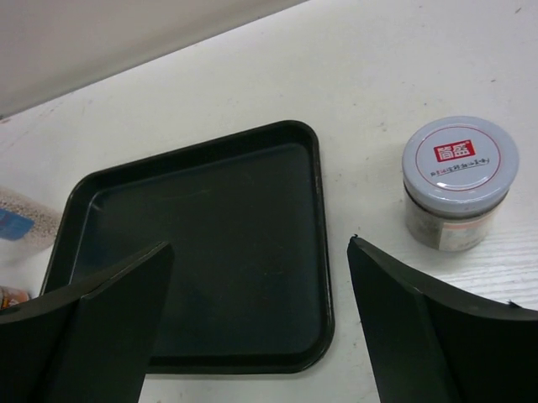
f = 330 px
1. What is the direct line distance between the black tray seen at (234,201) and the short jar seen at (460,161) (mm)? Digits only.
228
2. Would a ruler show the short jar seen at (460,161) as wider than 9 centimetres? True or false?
false
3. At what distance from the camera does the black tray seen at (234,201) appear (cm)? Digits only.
36.1
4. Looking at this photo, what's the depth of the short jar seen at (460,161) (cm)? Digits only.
19.1
